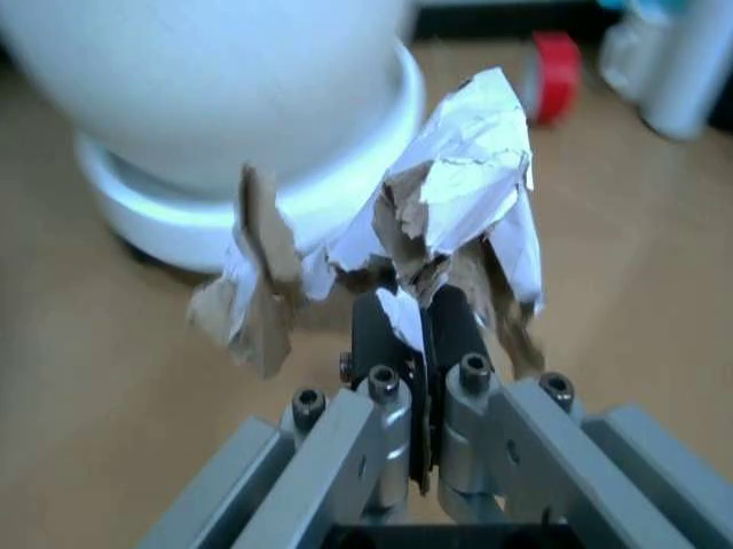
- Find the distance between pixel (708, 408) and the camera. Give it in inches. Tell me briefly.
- The range from the camera to pixel (708, 408) is 11.9 in.
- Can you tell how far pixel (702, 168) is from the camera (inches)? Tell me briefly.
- The camera sees pixel (702, 168) at a depth of 18.1 in.
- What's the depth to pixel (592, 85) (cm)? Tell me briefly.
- The camera is separated from pixel (592, 85) by 56.2 cm.
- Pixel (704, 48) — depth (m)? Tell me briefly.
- The estimated depth of pixel (704, 48) from the camera is 0.450 m.
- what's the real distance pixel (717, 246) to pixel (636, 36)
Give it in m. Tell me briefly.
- The distance from pixel (717, 246) to pixel (636, 36) is 0.250 m.
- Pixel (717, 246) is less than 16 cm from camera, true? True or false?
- False.
